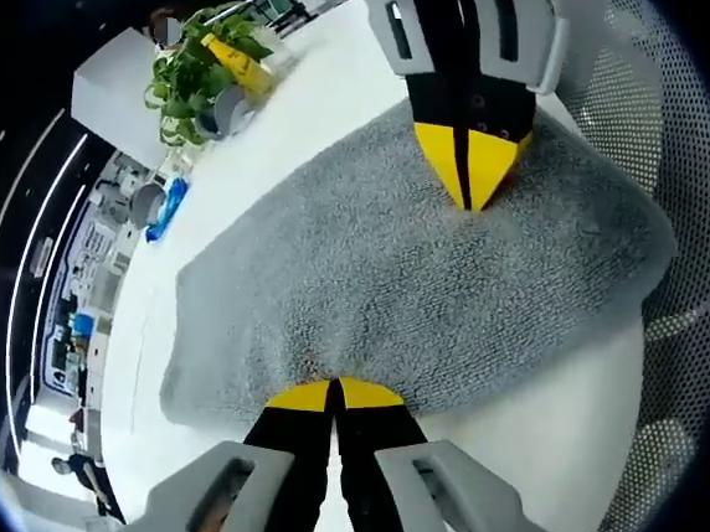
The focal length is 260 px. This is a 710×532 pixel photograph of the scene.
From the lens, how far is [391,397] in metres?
0.085

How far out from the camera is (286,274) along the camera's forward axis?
15.9cm

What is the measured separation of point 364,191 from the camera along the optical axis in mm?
154

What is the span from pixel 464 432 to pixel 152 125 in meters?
3.468

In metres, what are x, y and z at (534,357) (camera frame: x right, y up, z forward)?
(0.067, -0.034, 0.077)

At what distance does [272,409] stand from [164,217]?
594 mm

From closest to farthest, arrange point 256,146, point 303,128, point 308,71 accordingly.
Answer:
point 303,128 < point 256,146 < point 308,71

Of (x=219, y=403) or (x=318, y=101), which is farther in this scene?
(x=318, y=101)

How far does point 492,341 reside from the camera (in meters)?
0.088

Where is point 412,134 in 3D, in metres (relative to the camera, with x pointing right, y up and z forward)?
(0.040, 0.089, 0.160)

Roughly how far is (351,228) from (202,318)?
15.0cm

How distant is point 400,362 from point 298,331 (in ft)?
0.190

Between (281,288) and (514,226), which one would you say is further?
(281,288)

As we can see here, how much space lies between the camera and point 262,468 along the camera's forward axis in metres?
0.047

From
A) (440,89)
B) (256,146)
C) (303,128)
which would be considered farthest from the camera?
(256,146)

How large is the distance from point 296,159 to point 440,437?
0.255m

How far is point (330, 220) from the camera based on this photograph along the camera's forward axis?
15.8cm

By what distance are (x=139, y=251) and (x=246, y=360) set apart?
2.667 feet

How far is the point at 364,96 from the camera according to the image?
23.0 centimetres

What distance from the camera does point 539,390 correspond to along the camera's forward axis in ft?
0.251

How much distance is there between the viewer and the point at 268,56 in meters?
0.470

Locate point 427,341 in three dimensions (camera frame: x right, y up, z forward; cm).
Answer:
(3.0, -3.1, 10.2)

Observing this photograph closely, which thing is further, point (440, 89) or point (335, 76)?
point (335, 76)
